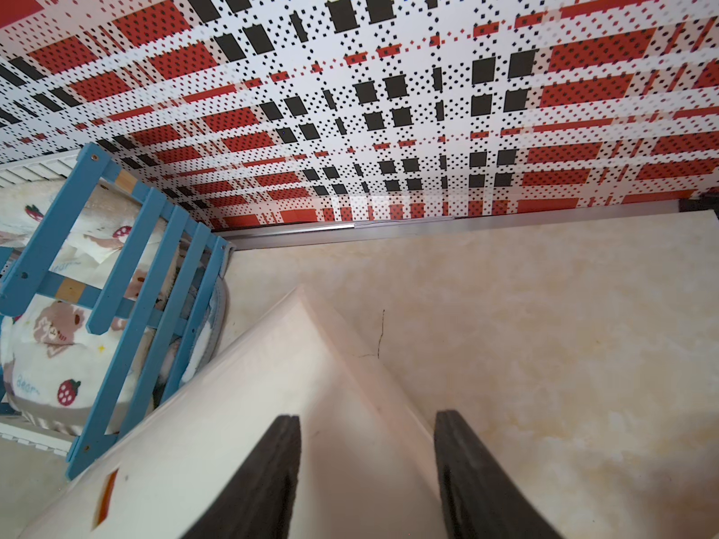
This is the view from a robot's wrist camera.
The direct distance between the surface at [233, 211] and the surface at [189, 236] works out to 10.8 centimeters.
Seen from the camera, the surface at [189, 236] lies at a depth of 43.6 centimeters.
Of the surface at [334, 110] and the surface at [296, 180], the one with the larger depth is the surface at [296, 180].
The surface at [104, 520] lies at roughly 11.8 centimeters from the camera.
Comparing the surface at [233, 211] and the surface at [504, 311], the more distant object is the surface at [233, 211].
